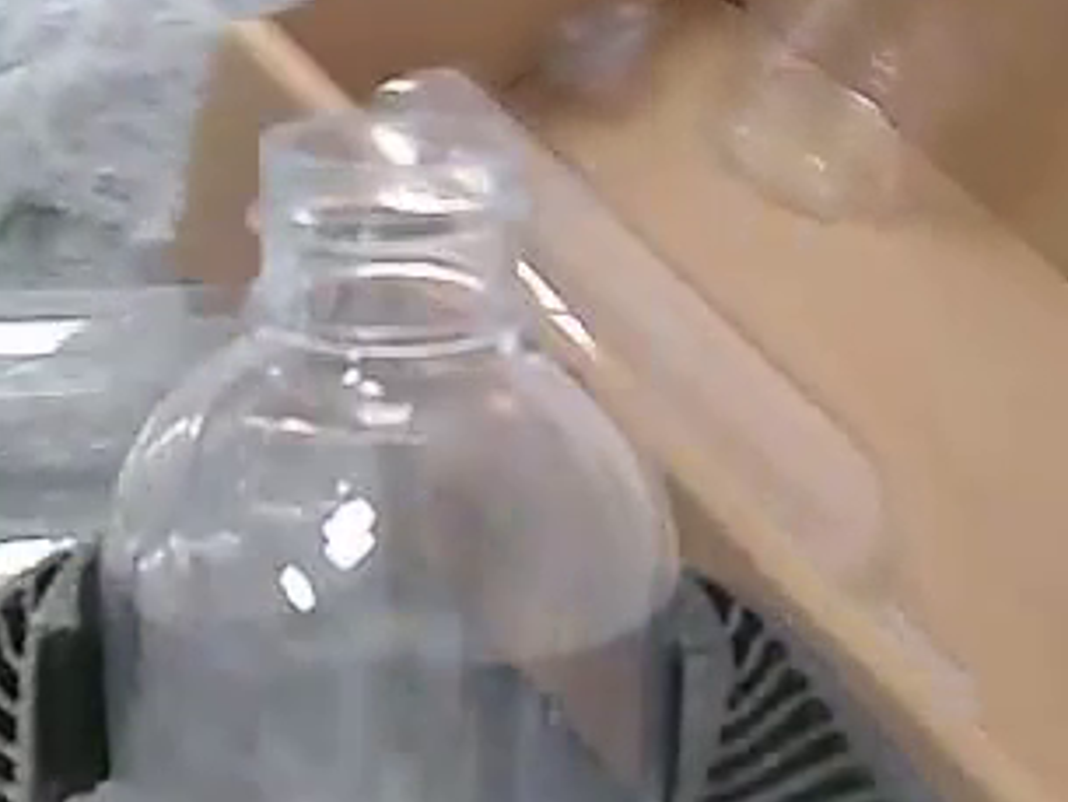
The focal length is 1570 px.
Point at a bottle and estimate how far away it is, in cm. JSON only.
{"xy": [390, 572], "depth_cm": 11.2}
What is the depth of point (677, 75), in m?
0.31
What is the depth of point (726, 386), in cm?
25.9
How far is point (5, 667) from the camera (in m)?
0.11
